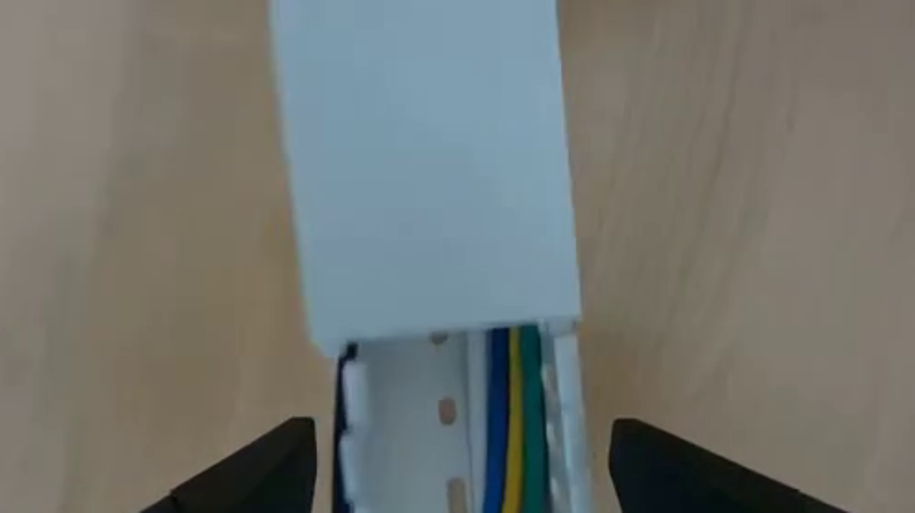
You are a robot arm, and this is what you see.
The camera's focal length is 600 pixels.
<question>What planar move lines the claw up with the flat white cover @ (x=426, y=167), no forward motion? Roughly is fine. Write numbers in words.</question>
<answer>left one centimetre, up five centimetres</answer>
